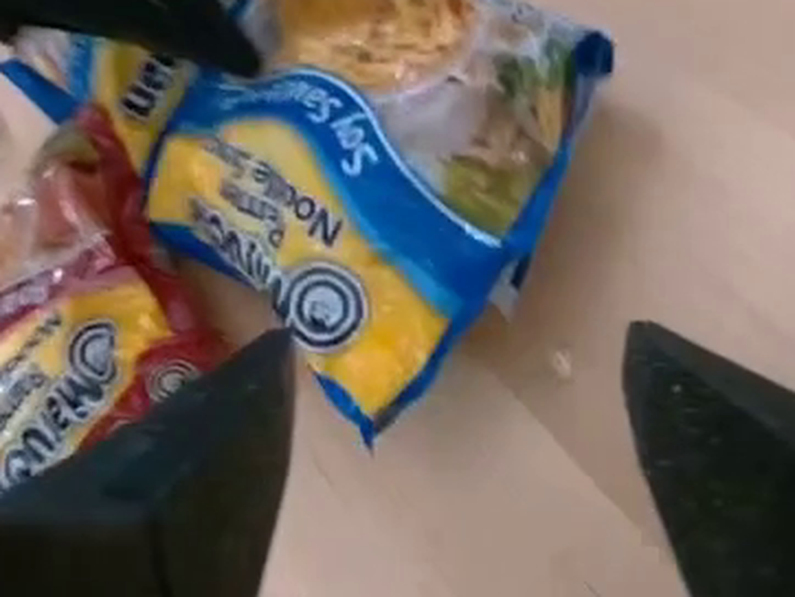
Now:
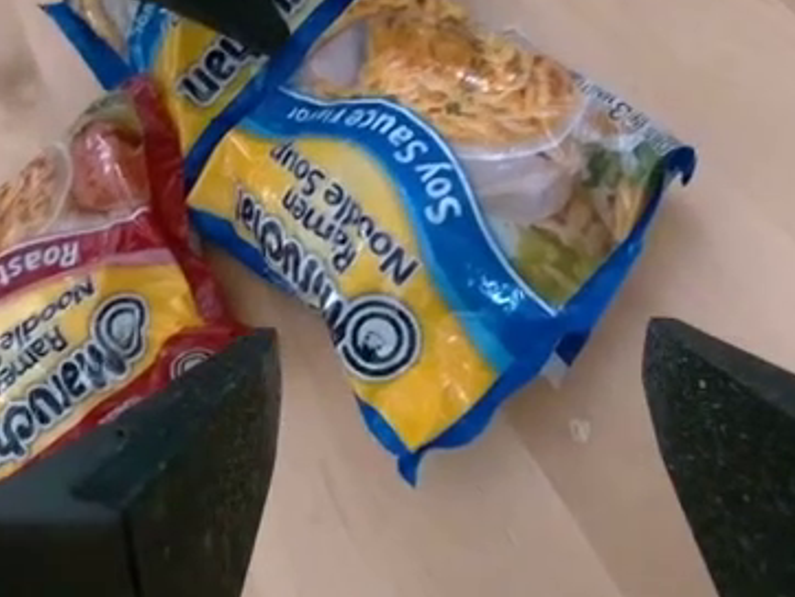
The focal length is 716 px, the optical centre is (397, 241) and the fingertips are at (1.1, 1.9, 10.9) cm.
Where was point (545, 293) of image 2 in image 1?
[483, 224]
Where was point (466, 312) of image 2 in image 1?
[402, 260]
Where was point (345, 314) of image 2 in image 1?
[286, 290]
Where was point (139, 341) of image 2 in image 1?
[113, 364]
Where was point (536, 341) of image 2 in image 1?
[484, 277]
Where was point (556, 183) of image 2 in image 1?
[471, 105]
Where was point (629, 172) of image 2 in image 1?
[544, 74]
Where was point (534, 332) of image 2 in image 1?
[480, 268]
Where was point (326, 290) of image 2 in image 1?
[265, 269]
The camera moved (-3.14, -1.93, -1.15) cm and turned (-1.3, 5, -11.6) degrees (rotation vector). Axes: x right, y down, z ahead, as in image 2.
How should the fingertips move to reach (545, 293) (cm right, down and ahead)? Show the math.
Match in image 1: (483, 224)
Lens distortion: small
With the camera's turn undone = (483, 224) rotated by (1.3, -5, 11.6) degrees = (424, 219)
Shift in x = 424 - 545 = -121 px
Pixels from centre = 424 - 397 = 27 px
Depth = (focal length × move right - pixels from centre × move ahead) / shift = (716 × (-3.14) - 27 × (-1.15)) / (-121) = (-2248.24 - (-31.05)) / (-121) = -2217.19 / (-121) = 18.3 cm
Right of the camera = (x - centre x) × depth / focal length = (545 - 397) × 18.3 / 716 = 3.8 cm
Down from the camera = (y - centre y) × depth / focal length = (293 - 241) × 18.3 / 716 = 1.3 cm
From the fingertips = (right, down, depth) - fingertips = (3.8, 1.3, 18.3) - (1.1, 1.9, 10.9) = (2.7, -0.6, 7.4) cm
Between the fingers? no
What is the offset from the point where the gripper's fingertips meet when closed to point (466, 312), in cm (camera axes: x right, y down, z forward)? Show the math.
Match in image 1: (402, 260)
Lens distortion: small
With the camera's turn undone = (402, 260) rotated by (1.3, -5, 11.6) degrees = (338, 238)
Shift in x = 338 - 466 = -128 px
Pixels from centre = 338 - 397 = -59 px
Depth = (focal length × move right - pixels from centre × move ahead) / shift = (716 × (-3.14) - (-59) × (-1.15)) / (-128) = (-2248.24 - 67.85) / (-128) = -2316.09 / (-128) = 18.1 cm
Right of the camera = (x - centre x) × depth / focal length = (466 - 397) × 18.1 / 716 = 1.7 cm
Down from the camera = (y - centre y) × depth / focal length = (312 - 241) × 18.1 / 716 = 1.8 cm
From the fingertips = (right, down, depth) - fingertips = (1.7, 1.8, 18.1) - (1.1, 1.9, 10.9) = (0.6, -0.1, 7.2) cm
Between the fingers? no
